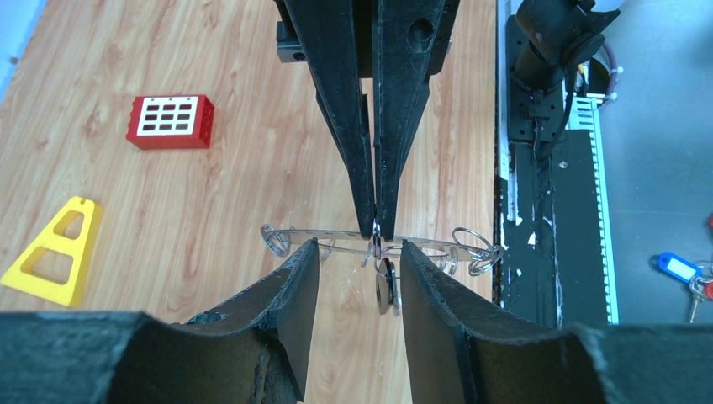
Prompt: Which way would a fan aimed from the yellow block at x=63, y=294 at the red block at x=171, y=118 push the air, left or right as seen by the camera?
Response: Right.

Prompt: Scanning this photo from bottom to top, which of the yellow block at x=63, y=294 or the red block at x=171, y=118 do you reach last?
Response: The red block.

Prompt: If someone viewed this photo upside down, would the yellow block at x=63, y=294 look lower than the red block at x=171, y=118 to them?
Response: No.

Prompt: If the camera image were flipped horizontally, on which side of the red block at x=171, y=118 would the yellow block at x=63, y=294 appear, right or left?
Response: Right.

